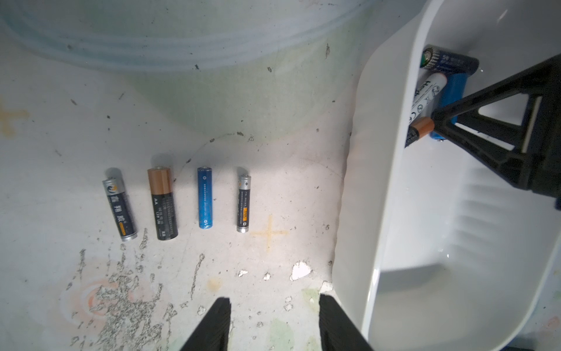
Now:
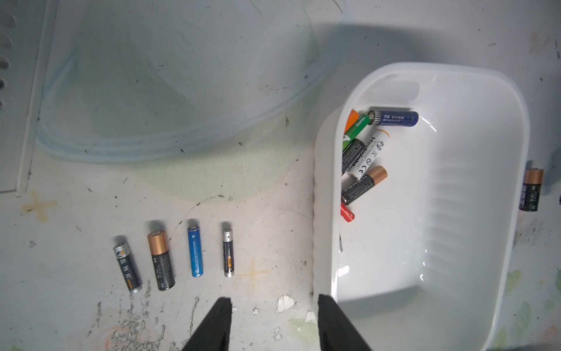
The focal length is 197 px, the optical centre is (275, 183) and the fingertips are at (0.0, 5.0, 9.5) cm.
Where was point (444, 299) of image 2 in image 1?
[474, 278]
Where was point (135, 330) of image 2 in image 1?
[126, 287]
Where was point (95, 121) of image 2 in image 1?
[84, 6]
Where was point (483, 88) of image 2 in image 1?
out of view
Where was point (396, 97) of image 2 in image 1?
[460, 34]
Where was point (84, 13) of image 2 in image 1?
out of view
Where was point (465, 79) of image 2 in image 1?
out of view
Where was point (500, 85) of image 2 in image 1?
out of view
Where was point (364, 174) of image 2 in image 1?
[408, 125]
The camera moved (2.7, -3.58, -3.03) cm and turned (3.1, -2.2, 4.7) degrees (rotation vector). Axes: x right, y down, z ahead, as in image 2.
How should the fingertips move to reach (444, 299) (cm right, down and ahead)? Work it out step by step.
Match in image 1: (474, 278)
Lens distortion: small
With the camera's turn undone = (474, 278) rotated by (-3.1, 2.2, -4.7) degrees = (504, 278)
Shift in x = 504 − 444 = 60 px
Pixels from centre = 504 − 275 = 229 px
Depth = (focal length × move right − pixels from centre × move ahead) ÷ shift = (197 × 2.7 − 229 × (-3.03)) ÷ 60 = (531.9 − (-693.87)) ÷ 60 = 1225.77 ÷ 60 = 20.4 cm
Right of the camera ≈ 17.6 cm
Down from the camera ≈ 11.2 cm
From the fingertips = (right, down, depth) − fingertips = (17.6, 11.2, 20.4) − (0.0, 5.0, 9.5) = (17.6, 6.2, 10.9) cm
Would the fingertips close on that exact spot? no
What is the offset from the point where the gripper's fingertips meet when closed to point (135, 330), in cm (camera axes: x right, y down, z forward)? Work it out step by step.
Match in image 1: (126, 287)
Lens distortion: small, but non-square pixels can throw off triangulation
Depth ≈ 18.7 cm
Right of the camera ≈ -13.4 cm
Down from the camera ≈ 13.1 cm
From the fingertips = (right, down, depth) − fingertips = (-13.4, 13.1, 18.7) − (0.0, 5.0, 9.5) = (-13.4, 8.1, 9.2) cm
Would the fingertips close on that exact spot? no
